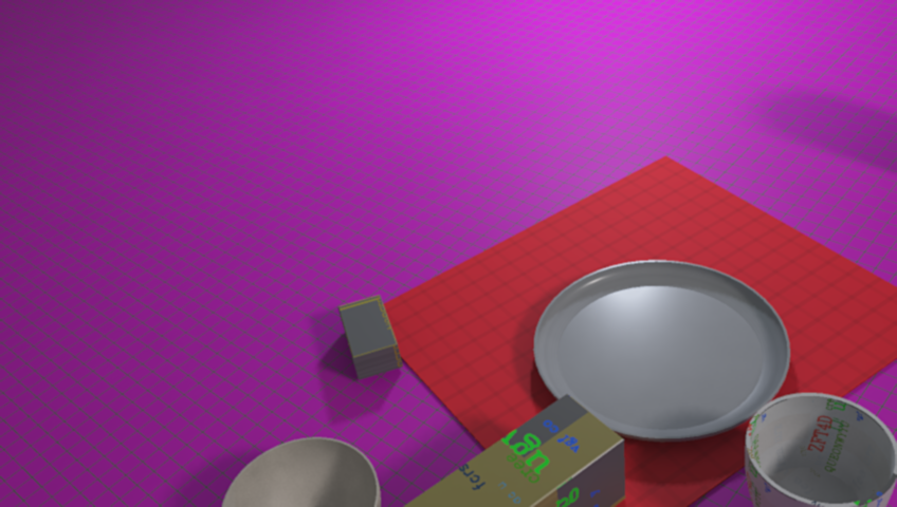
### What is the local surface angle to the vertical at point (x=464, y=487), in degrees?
90°

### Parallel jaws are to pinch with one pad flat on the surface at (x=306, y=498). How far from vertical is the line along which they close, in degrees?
40°

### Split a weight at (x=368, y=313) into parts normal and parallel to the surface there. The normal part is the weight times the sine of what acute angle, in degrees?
90°

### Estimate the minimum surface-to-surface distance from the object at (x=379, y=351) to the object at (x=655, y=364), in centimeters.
8.9 centimetres

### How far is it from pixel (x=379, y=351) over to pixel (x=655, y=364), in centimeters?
17.9 centimetres

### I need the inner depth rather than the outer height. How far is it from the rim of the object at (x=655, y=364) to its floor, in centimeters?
1.1 centimetres

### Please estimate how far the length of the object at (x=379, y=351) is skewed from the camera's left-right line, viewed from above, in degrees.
74°

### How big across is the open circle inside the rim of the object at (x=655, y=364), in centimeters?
15.7 centimetres

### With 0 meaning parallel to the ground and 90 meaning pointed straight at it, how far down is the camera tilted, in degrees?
39°

